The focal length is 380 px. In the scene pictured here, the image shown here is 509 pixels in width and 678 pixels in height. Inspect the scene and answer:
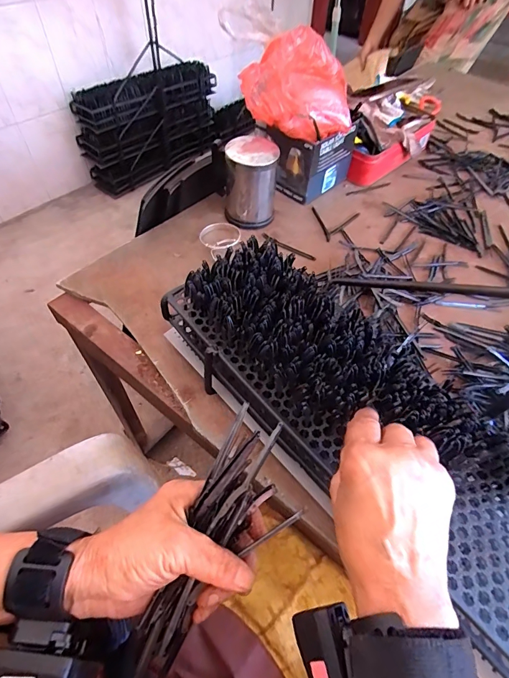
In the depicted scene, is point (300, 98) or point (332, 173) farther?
point (332, 173)

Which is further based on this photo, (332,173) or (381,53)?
(381,53)

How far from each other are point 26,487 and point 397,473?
0.904 feet

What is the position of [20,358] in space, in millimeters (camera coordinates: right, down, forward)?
(-679, 57, 1094)

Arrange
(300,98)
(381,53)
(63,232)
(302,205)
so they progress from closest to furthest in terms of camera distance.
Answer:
(300,98), (302,205), (63,232), (381,53)

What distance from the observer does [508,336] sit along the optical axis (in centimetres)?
49.2

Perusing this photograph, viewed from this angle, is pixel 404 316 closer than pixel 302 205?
Yes

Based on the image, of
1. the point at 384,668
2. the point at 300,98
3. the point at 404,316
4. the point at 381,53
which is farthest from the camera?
the point at 381,53

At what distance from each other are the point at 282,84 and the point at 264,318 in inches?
16.39

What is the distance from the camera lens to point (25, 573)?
0.721 ft

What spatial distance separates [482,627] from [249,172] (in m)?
0.556

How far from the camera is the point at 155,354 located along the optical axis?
46.3cm

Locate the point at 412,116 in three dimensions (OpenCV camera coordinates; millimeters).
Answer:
(313, -443, 748)

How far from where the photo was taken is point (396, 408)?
296 millimetres

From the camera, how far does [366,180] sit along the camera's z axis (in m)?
0.715

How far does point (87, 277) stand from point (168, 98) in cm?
127.3

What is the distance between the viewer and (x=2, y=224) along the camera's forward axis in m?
1.344

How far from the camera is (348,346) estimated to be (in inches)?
13.17

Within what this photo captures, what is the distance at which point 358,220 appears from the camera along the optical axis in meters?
0.657

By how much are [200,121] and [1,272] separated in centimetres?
105.7

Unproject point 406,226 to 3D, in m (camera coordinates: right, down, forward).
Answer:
(0.264, -0.195, 0.655)

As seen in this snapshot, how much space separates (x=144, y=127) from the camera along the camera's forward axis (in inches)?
57.66

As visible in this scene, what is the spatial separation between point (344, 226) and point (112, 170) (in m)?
1.197
